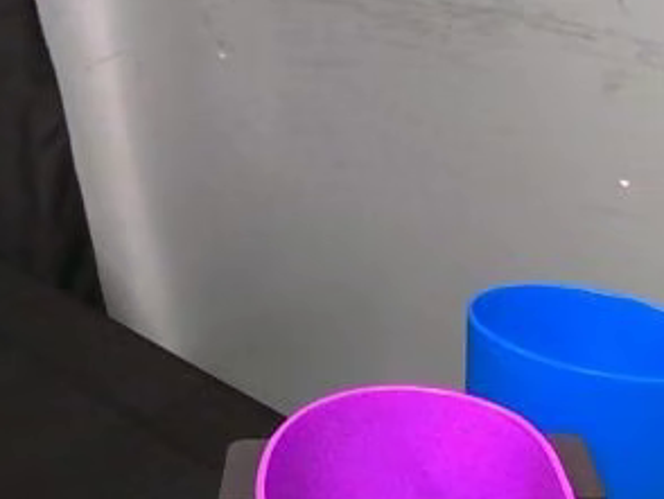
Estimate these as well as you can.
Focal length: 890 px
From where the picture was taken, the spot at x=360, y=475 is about 16.8 centimetres away.
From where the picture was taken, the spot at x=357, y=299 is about 85.7 centimetres away.
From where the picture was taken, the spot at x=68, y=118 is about 100.9 centimetres away.
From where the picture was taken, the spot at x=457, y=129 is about 69.7 centimetres away.
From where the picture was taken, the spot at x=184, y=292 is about 106.4 centimetres away.
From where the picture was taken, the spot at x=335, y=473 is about 16.6 centimetres away.
